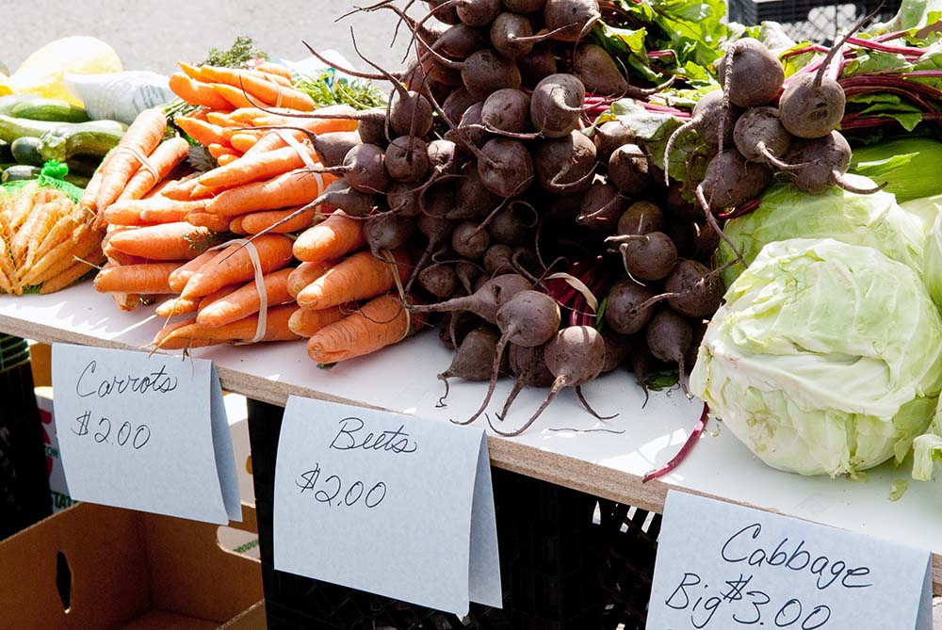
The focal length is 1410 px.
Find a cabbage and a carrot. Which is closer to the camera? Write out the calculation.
Cabbage: at (826, 224), depth ≈ 132.4 cm
Carrot: at (232, 331), depth ≈ 153.6 cm
Compare the depths: 132.4 < 153.6
Closer: cabbage
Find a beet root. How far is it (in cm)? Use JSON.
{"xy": [569, 365], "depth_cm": 135.6}
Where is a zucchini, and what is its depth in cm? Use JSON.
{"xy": [78, 141], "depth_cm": 198.2}
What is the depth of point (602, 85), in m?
1.488
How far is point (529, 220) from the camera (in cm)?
148.0
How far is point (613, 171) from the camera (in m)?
1.406
